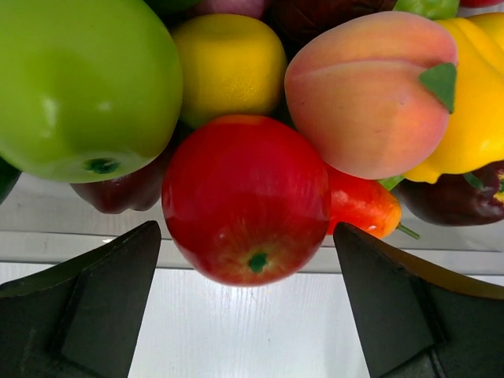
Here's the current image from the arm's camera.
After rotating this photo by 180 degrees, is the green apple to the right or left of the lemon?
Right
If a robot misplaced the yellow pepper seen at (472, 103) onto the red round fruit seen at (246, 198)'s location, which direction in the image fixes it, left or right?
Right
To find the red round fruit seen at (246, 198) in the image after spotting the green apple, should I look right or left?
Right
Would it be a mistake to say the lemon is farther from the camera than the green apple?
No
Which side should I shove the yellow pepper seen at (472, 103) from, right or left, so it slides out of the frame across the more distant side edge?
Right
